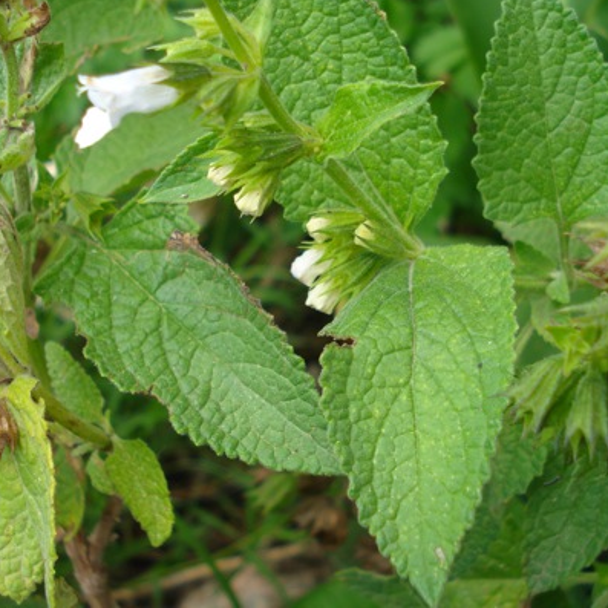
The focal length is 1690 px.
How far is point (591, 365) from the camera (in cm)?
25.6
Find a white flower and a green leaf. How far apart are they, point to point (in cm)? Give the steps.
White flower: at (121, 100), depth ≈ 25.0 cm
Green leaf: at (190, 340), depth ≈ 29.1 cm
Gap in the image plane ≈ 3.9 cm
Depth gap = 29.1 − 25.0 = 4.1 cm
Distance = √(gap in the image plane² + depth gap²) = √(3.9² + 4.1²) = 5.7 cm
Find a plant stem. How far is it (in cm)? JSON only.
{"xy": [267, 89], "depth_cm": 25.6}
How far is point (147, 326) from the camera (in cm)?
29.4
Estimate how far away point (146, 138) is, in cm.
34.1
